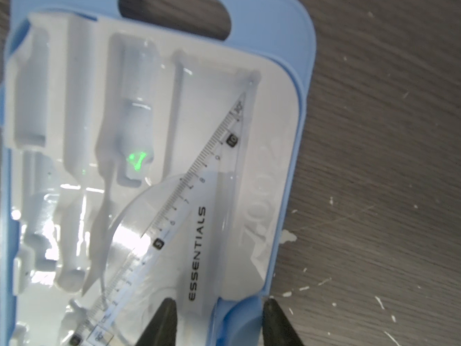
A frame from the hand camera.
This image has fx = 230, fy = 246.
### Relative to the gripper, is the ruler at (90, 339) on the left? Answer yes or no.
Yes

